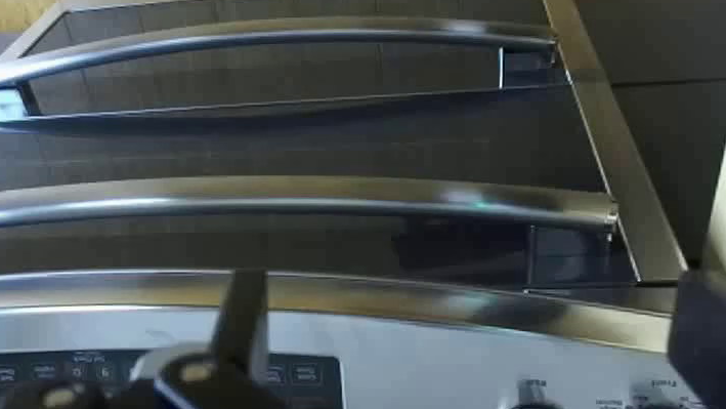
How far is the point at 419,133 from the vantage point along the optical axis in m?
0.703

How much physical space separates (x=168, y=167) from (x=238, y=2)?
41.3 cm

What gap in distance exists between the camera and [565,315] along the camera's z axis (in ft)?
1.429

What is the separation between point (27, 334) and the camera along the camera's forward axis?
442 millimetres

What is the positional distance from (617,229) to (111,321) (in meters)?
0.356

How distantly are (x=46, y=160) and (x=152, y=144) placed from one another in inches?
4.11

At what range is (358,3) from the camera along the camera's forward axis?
97.1 cm

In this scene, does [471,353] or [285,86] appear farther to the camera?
[285,86]

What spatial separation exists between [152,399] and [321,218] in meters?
0.482

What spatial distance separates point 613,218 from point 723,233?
7.8 cm

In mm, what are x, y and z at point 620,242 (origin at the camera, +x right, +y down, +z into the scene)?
(180, 27, 539)

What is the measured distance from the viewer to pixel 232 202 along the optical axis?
54.4 centimetres

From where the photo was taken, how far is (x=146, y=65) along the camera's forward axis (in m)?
0.872

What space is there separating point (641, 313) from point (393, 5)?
608 mm

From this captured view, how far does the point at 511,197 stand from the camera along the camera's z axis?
528 mm

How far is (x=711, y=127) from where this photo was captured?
28.65 inches

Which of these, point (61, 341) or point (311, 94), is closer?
point (61, 341)

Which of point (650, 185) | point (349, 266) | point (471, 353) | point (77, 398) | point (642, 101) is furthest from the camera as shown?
point (642, 101)

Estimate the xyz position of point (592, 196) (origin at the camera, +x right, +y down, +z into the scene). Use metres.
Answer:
(0.160, -0.006, 0.537)

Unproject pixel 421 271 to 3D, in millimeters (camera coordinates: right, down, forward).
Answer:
(41, 47, 533)

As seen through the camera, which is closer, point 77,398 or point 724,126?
point 77,398

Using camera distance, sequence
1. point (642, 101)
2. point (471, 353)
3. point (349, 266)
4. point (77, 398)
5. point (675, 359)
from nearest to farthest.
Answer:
point (77, 398) → point (675, 359) → point (471, 353) → point (349, 266) → point (642, 101)

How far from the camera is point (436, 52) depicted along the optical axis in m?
0.846
